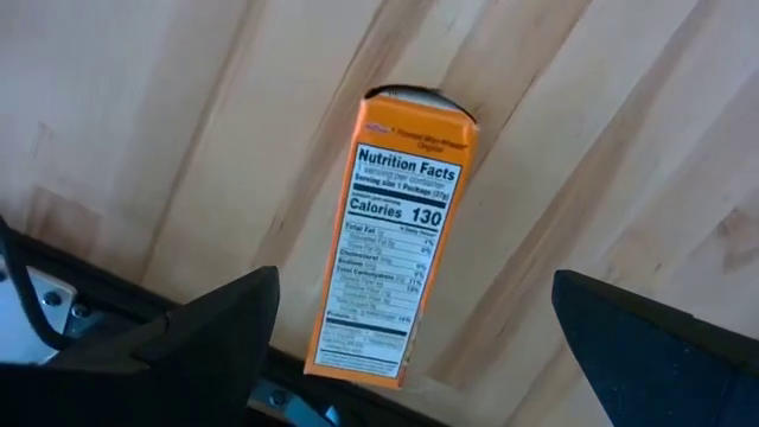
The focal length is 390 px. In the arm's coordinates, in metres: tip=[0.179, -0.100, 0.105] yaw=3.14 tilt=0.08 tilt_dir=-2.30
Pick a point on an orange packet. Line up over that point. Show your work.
Orange packet: at (397, 267)
Where the gripper would land: (406, 243)
Offset right in the image: about -0.003 m
Offset up in the image: about -0.010 m
Image right, in the arm's axes = (cos(yaw), sin(yaw)) = (cos(3.14), sin(3.14)) = (-1.000, 0.002)
Image up, in the arm's axes = (-sin(yaw), cos(yaw)) = (-0.002, -1.000)
Move = offset right * image right + offset up * image up = -0.003 * (-1.000, 0.002) + (-0.010) * (-0.002, -1.000) = (0.003, 0.010) m
Target = tip + move = (0.179, -0.100) + (0.003, 0.010) = (0.182, -0.090) m
Length of the move = sqrt(0.003^2 + 0.010^2) = 0.010 m
Lined up to begin with (within 0.02 m)? 0.010 < 0.02, so yes
